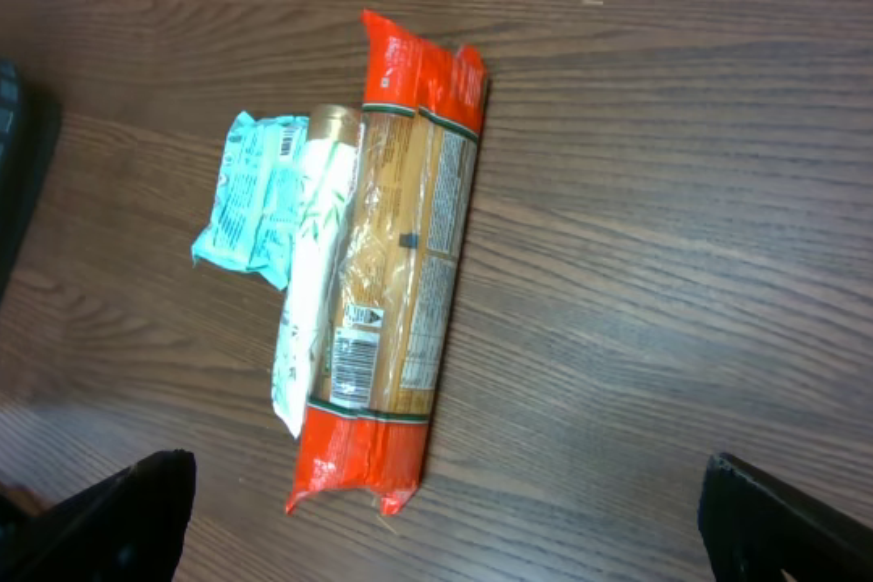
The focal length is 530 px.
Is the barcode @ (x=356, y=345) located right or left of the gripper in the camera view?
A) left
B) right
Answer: A)
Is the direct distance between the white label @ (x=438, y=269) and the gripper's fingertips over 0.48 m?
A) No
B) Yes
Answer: A)
